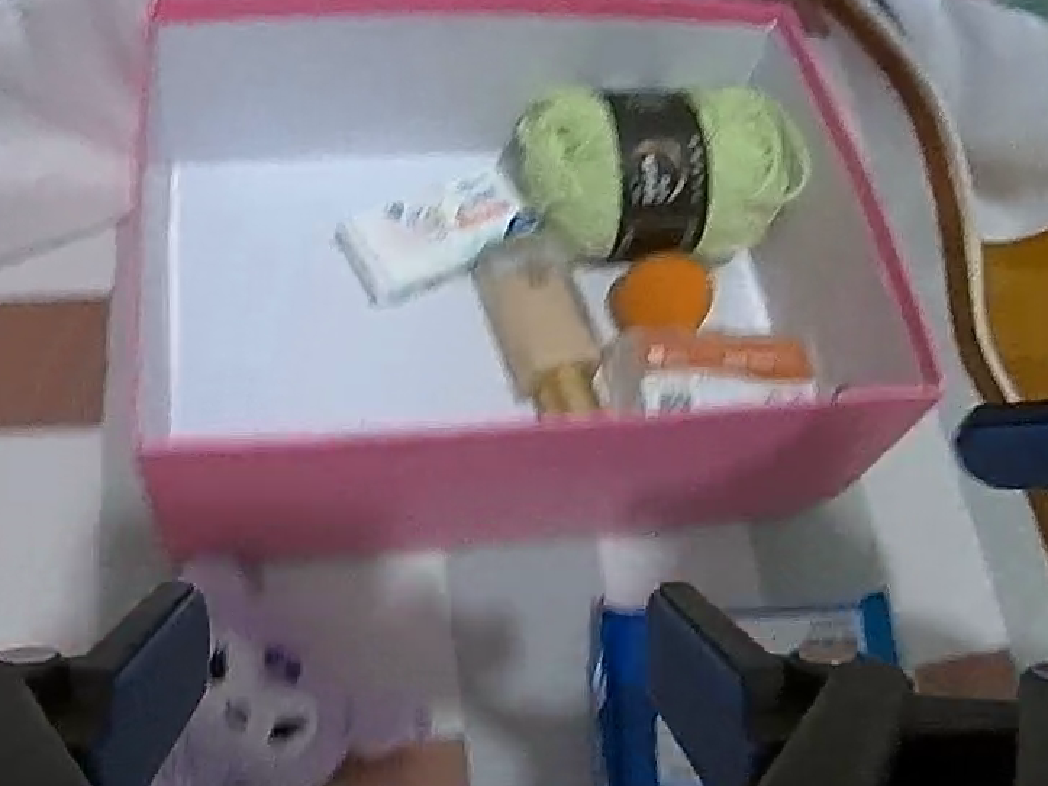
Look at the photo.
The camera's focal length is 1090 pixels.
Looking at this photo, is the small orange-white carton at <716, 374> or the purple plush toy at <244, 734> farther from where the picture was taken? The small orange-white carton
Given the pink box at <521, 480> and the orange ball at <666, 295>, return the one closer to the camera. The pink box
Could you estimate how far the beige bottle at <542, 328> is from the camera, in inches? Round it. 17in
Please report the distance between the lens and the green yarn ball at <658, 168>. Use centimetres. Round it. 45cm
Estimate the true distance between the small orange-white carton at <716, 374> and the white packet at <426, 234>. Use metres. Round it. 0.14m
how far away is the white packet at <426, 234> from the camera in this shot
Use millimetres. 468mm
